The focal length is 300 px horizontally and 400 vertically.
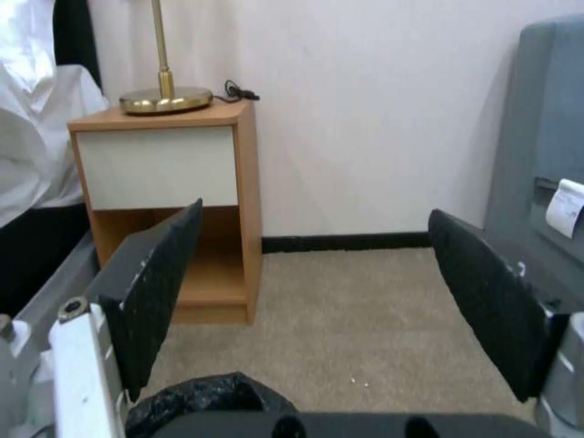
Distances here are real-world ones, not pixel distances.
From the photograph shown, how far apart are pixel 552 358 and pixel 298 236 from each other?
1037 millimetres

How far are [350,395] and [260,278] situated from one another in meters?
0.438

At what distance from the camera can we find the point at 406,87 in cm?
96.8

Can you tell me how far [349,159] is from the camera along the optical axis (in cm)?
103.5

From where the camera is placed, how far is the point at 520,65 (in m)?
0.896

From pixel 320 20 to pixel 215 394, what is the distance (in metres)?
0.858

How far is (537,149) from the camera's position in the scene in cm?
84.9

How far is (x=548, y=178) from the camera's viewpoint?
751mm

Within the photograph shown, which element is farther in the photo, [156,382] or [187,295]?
[187,295]

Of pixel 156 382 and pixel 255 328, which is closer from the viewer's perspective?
pixel 156 382

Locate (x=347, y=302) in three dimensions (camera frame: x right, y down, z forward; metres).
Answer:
(0.169, 0.193, 0.902)

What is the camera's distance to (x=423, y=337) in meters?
0.786

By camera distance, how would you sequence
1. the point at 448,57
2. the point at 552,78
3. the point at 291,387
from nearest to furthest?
the point at 291,387 < the point at 552,78 < the point at 448,57

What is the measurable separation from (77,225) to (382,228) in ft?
3.160

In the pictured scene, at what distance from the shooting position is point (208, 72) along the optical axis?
962 millimetres

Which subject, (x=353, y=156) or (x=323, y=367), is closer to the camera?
(x=323, y=367)

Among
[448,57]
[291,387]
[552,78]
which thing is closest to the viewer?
[291,387]

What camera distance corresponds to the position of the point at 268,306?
0.901 meters

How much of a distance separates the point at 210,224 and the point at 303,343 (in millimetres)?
491

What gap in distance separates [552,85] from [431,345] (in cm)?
63.7

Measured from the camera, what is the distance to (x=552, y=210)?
28.37 inches

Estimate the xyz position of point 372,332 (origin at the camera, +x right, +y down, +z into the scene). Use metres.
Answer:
(0.220, 0.234, 0.803)

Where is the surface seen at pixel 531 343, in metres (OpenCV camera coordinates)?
(0.067, 0.026, 0.082)
